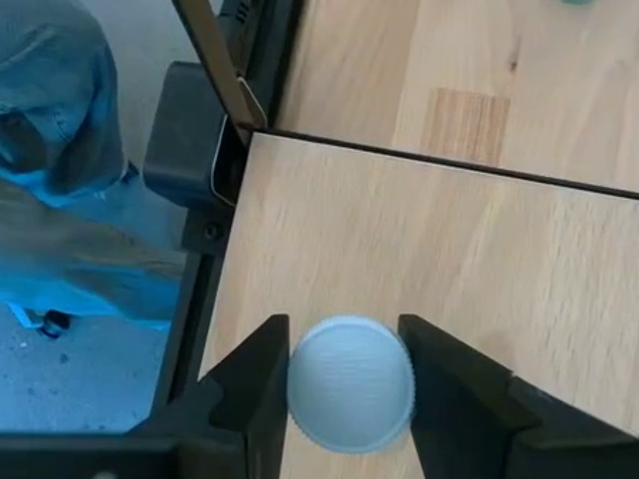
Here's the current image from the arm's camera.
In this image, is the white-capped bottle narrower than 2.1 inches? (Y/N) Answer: Y
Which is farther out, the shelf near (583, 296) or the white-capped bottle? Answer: the shelf
